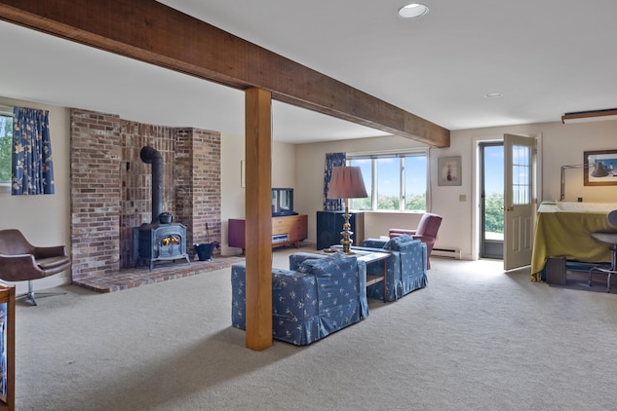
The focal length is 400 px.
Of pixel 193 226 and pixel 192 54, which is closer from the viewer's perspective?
pixel 192 54

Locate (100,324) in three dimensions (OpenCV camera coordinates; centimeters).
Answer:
(-189, 108, 365)

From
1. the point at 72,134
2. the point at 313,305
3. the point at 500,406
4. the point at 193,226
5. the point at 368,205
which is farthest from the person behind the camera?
the point at 368,205

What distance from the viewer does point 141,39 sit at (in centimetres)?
223

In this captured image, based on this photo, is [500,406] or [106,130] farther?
[106,130]

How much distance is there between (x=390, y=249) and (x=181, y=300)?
7.77 feet

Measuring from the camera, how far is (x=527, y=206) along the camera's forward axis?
6.24 m

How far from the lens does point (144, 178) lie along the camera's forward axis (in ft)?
20.5

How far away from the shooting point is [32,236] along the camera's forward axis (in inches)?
191

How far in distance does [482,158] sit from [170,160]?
5361 mm

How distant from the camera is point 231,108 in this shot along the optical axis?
523 cm

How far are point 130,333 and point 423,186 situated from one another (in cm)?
568

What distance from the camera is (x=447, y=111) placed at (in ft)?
17.8

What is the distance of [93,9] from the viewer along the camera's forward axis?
202cm

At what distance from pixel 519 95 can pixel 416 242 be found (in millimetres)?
2034

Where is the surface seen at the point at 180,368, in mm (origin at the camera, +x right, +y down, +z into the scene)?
(-873, 1116, 2748)

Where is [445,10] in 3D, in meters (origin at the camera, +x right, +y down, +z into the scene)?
(0.83, -1.18, 2.43)

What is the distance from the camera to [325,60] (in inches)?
131

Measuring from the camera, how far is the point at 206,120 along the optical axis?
6.03 m

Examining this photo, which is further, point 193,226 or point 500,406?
point 193,226

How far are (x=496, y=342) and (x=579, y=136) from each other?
436cm

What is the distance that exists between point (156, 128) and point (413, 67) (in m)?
4.48

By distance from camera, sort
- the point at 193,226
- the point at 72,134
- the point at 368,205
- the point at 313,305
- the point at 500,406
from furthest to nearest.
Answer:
the point at 368,205, the point at 193,226, the point at 72,134, the point at 313,305, the point at 500,406
